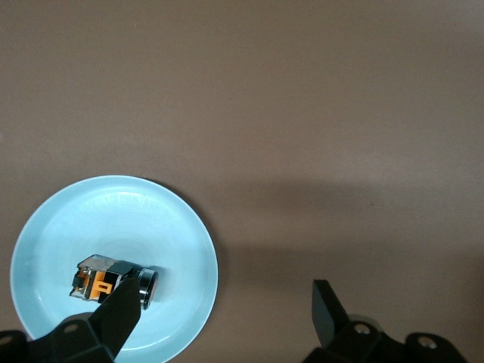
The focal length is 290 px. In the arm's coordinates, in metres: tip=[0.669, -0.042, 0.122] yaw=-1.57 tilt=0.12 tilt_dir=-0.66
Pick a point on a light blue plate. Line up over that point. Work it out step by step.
Light blue plate: pixel (128, 218)
Spot straight below the gripper: (224, 248)
Error right in the picture: about -0.091 m
Error up in the picture: about 0.033 m
Picture right, in the arm's axes = (cos(yaw), sin(yaw)) = (cos(-1.57), sin(-1.57)) = (0.001, -1.000)
Picture up, in the arm's axes = (-sin(yaw), cos(yaw)) = (1.000, 0.001)
Move = error right * picture right + error up * picture up = -0.091 * (0.001, -1.000) + 0.033 * (1.000, 0.001) = (0.033, 0.091) m
New position = tip + move = (0.669, -0.042) + (0.033, 0.091) = (0.702, 0.049) m
Distance to move = sqrt(0.033^2 + 0.091^2) = 0.097 m
Lined up before moving (within 0.02 m)? 0.097 >= 0.02, so no
